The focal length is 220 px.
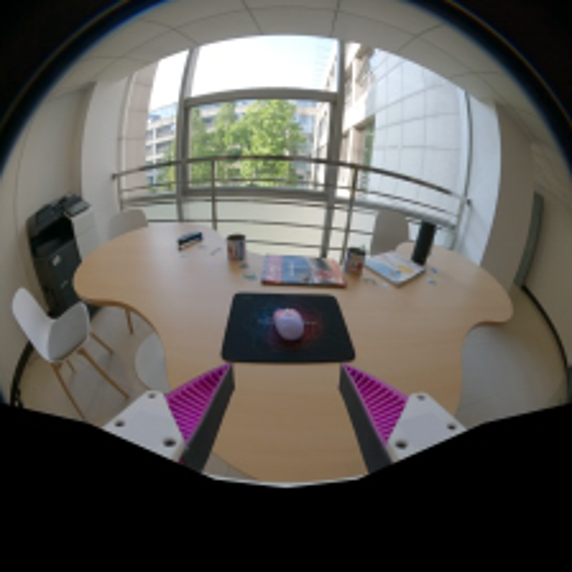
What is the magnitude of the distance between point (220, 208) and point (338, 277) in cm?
170.6

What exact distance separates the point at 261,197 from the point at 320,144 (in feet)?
2.51

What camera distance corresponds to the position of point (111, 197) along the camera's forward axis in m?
1.82

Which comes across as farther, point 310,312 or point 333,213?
point 333,213

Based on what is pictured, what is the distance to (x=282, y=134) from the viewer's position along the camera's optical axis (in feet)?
5.56

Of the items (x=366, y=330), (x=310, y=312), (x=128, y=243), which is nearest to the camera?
(x=366, y=330)

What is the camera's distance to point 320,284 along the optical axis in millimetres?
712

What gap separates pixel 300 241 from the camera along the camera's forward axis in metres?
2.21

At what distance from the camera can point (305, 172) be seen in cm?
187.0

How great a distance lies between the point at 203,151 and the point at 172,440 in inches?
92.39

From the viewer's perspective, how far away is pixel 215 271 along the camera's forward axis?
747 mm

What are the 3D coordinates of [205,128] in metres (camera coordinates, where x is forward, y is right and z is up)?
(1.676, -0.791, 1.529)

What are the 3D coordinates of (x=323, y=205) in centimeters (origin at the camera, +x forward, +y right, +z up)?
(200.5, 34.6, 75.3)

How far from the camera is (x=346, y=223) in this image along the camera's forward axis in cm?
203.9

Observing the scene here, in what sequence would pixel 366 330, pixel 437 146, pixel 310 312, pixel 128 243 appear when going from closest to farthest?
pixel 366 330 → pixel 310 312 → pixel 128 243 → pixel 437 146

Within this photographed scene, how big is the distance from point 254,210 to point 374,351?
1.89 metres

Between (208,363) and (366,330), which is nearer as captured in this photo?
(208,363)

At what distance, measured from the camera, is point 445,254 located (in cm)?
113.1

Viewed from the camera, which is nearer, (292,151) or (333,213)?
(292,151)

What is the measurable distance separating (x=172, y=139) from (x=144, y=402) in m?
2.60

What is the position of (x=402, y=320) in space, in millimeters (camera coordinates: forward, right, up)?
(583, 336, -102)

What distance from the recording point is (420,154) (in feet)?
7.95

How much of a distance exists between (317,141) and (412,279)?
1.59 metres
